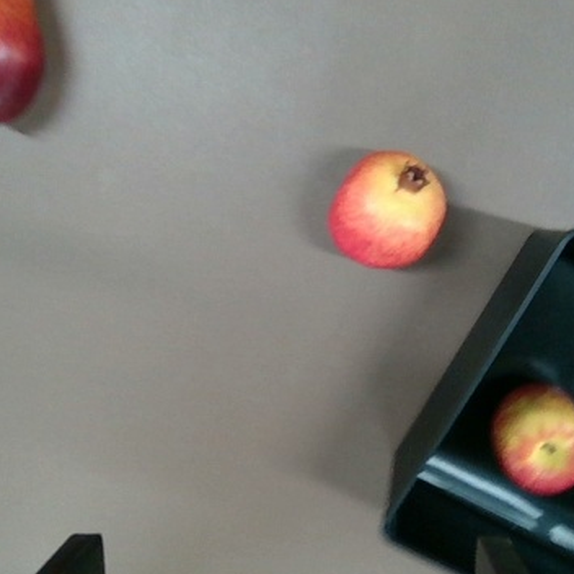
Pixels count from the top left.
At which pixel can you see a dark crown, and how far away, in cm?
(415, 178), 39.4 centimeters
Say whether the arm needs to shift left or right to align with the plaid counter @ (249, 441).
not in frame
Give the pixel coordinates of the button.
not in this picture
